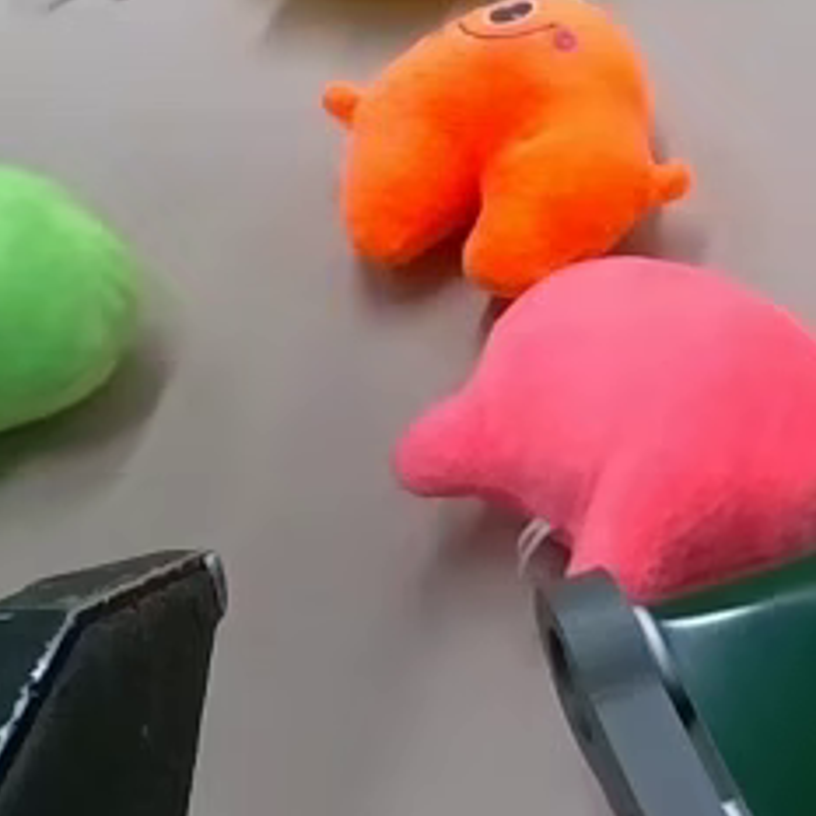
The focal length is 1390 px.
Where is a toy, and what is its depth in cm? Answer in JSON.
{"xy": [646, 408], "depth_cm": 30.5}
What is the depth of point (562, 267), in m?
0.372
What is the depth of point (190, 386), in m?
0.375
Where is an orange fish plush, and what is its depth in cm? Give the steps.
Position in the image: (506, 127)
Endpoints: (348, 223), (645, 81)
Size in pixels = sqrt((645 - 348)^2 + (223 - 81)^2) = 329 px
Actual size: about 9.6 cm
Distance from the camera = focal length * actual size / size in pixels = 1390 * 9.6 / 329 = 40.6 cm
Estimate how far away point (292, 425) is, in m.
0.365
